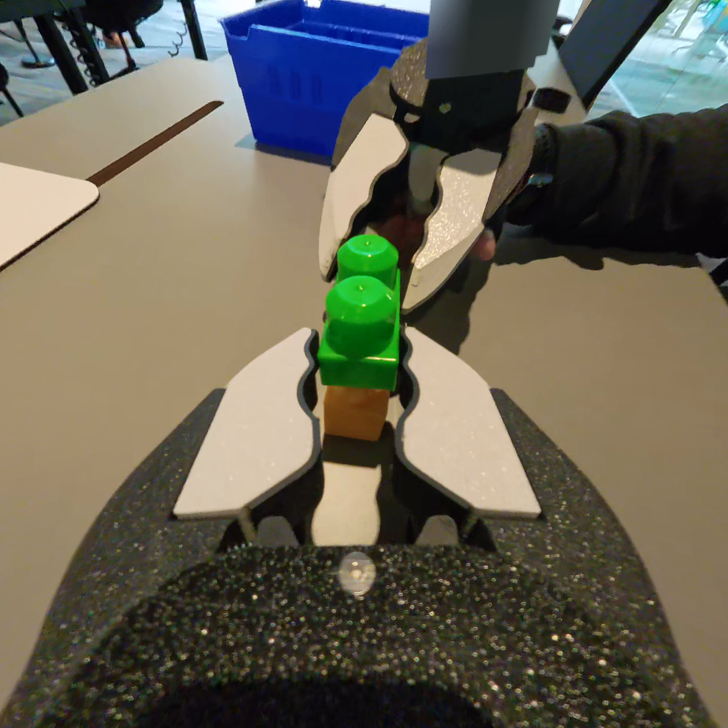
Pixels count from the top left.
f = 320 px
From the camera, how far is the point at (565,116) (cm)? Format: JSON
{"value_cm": 59.1}

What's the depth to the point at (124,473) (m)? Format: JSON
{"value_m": 0.159}

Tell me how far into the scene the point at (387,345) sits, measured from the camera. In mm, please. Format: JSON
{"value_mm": 120}

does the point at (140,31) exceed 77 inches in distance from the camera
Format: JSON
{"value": true}

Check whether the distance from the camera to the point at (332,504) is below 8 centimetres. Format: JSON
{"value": false}

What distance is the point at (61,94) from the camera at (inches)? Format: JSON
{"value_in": 89.4}

